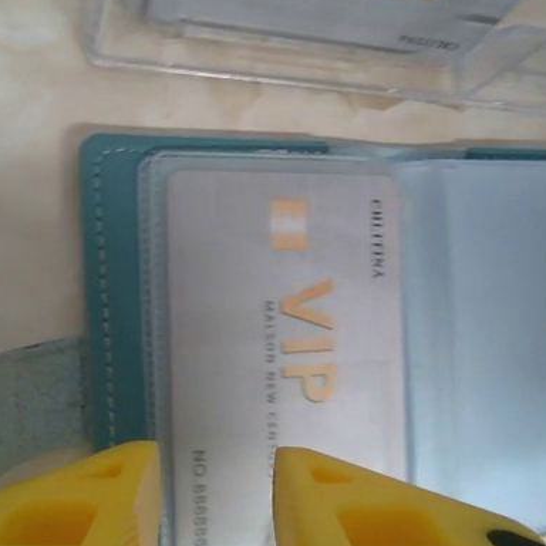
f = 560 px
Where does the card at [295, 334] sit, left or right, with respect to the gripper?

Right.

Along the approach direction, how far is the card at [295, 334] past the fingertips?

Estimated 3.4 cm.

